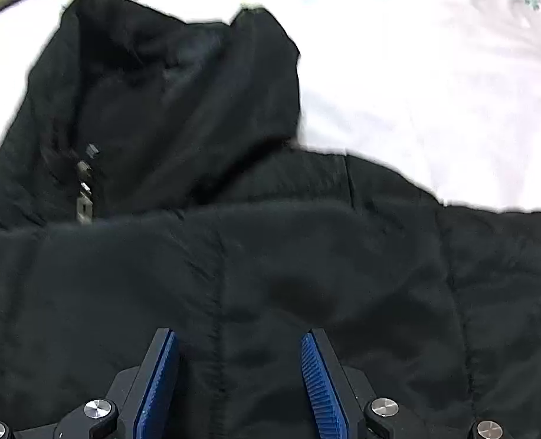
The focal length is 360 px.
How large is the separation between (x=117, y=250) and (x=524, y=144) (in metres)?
0.351

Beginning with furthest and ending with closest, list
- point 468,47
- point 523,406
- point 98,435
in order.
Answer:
point 468,47 > point 523,406 > point 98,435

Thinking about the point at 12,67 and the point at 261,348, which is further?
the point at 12,67

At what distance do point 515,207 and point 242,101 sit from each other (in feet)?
0.718

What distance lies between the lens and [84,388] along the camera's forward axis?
0.109 metres

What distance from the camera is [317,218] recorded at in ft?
0.519

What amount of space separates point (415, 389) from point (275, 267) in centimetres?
7.3

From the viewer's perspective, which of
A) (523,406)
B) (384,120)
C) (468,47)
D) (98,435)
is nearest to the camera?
(98,435)

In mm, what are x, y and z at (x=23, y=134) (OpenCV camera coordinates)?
(-193, -73, 235)

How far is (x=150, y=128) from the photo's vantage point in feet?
0.743

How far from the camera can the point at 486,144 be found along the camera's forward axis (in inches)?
11.01

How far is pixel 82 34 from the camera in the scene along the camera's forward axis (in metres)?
0.299

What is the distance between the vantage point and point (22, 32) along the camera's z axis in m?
0.583

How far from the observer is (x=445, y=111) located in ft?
1.008

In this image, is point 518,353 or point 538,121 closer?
point 518,353

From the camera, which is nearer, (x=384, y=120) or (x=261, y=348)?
(x=261, y=348)

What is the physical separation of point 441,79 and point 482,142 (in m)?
0.104

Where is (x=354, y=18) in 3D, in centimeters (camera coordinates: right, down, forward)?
(12.7, -29.4, 46.3)

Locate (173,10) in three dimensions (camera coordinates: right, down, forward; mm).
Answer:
(-154, -359, 527)

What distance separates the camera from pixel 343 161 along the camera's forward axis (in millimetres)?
219

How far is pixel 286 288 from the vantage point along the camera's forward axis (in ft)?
0.452

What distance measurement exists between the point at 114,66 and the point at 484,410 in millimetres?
404
